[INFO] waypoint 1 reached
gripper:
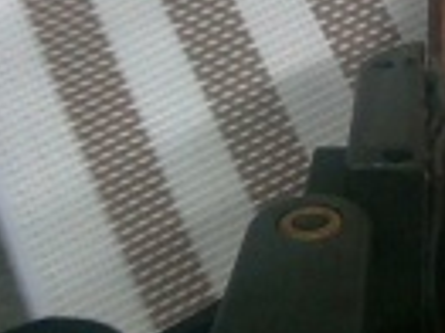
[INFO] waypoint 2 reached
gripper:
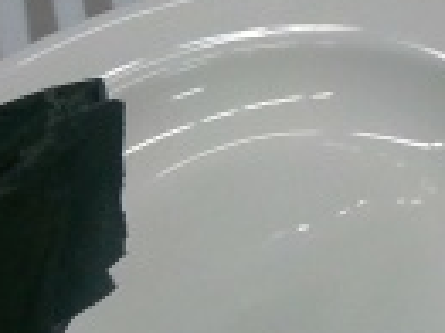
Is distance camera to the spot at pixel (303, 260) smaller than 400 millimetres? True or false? True
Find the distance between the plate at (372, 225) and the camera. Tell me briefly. Maybe 200 millimetres.
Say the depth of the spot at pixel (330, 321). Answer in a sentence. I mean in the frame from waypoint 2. I'd say 183 millimetres.
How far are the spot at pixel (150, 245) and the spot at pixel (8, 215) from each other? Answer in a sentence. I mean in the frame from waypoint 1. It comes to 25 millimetres.
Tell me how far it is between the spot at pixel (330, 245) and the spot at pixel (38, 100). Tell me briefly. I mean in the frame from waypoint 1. Straight line: 81 millimetres.
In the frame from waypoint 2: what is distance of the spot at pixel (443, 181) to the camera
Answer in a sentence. The depth is 201 millimetres.
